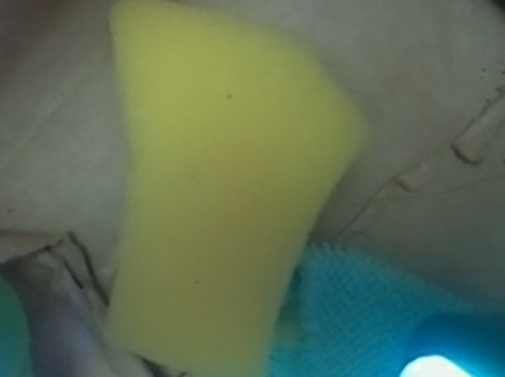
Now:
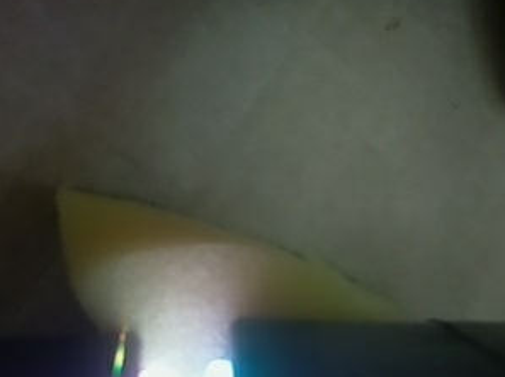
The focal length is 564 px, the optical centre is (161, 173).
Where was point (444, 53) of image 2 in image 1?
out of view
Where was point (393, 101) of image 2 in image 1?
out of view
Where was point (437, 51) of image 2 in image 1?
out of view
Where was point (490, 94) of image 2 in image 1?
out of view
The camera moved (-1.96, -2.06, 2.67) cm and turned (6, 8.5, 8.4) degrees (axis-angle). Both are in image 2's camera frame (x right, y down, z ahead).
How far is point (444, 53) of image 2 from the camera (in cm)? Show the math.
Match in image 1: out of view, so can't triangulate
Depth by eye ≈ 6.9 cm
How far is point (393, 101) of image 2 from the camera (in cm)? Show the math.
Match in image 1: out of view, so can't triangulate
Depth by eye ≈ 6.8 cm
